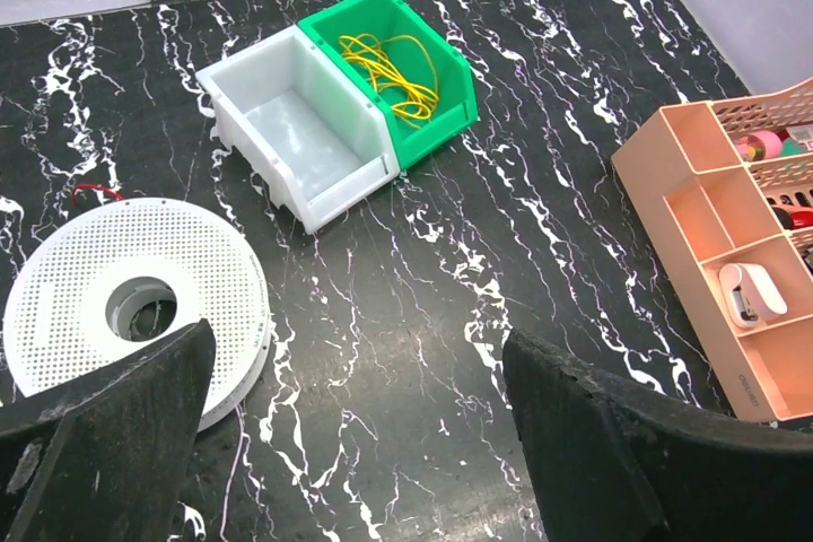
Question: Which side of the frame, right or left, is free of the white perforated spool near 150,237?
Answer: right

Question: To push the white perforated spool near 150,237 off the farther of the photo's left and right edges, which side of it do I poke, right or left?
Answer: left

